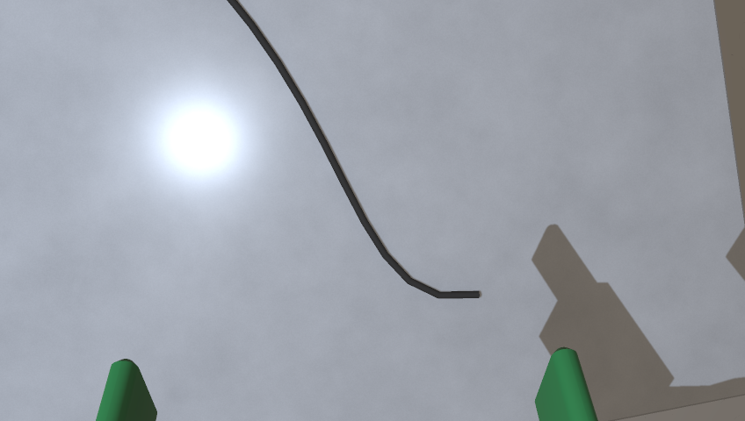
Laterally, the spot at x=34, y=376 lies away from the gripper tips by twenty centimetres to the left.
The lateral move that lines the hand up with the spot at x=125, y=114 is thirteen centimetres to the left.
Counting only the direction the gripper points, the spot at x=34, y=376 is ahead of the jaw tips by sixteen centimetres.
